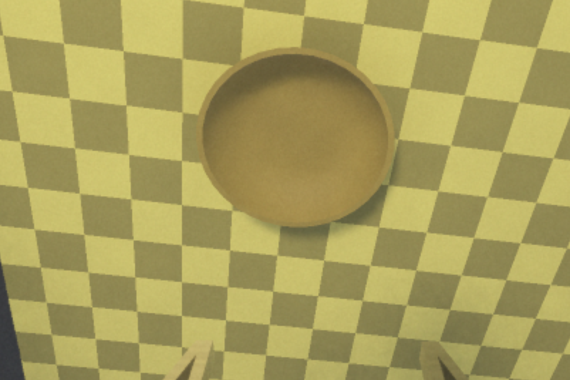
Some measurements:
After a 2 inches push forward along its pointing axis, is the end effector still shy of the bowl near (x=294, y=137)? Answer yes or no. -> Yes
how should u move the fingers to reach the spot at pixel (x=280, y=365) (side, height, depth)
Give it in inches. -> Left 1.1 inches, down 6.9 inches, forward 5.5 inches
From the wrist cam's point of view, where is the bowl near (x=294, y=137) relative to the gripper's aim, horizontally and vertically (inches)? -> Left 0.5 inches, up 0.1 inches
